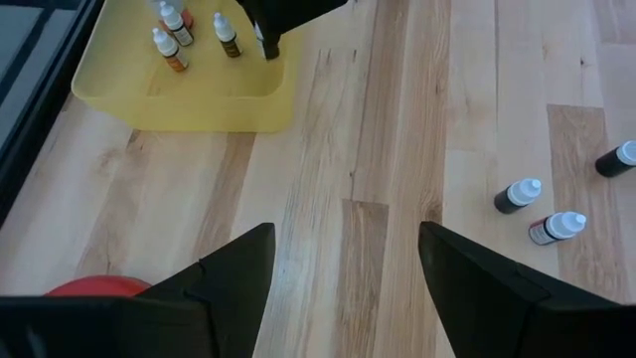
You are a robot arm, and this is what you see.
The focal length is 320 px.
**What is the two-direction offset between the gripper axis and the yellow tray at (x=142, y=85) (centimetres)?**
left 20.2, up 3.6

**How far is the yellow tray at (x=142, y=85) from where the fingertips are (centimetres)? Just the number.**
33.2

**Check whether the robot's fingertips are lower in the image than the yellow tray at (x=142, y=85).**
yes

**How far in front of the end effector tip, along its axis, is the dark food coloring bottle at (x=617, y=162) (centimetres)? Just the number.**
14.0

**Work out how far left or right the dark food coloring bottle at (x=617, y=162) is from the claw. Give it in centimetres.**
right 21.9

